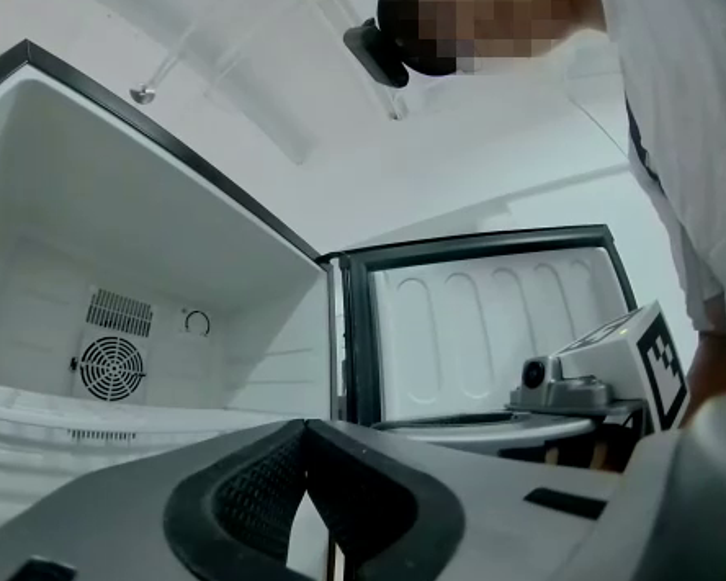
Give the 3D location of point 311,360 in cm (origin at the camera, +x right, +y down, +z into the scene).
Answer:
(-6.6, 9.3, 31.3)

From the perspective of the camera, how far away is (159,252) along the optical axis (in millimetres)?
235

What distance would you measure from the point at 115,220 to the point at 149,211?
0.141 ft

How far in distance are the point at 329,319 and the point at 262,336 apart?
0.382 ft

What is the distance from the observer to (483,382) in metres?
0.278

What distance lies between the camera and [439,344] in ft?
0.985

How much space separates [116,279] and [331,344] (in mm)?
314

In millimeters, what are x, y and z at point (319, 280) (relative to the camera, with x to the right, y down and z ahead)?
(-62, -15, 355)

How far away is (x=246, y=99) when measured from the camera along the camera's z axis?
223.6 cm

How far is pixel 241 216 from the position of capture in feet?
0.775

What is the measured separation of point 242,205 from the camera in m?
0.233

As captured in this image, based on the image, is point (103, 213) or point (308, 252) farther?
point (308, 252)

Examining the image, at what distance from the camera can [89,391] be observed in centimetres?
16.5

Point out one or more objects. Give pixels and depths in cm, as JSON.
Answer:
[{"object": "round fan grille", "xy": [112, 369], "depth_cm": 19.9}]

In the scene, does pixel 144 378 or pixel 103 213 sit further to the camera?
pixel 144 378

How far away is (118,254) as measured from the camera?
209mm

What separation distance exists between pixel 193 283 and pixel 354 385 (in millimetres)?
268

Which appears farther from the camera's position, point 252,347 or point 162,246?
point 252,347
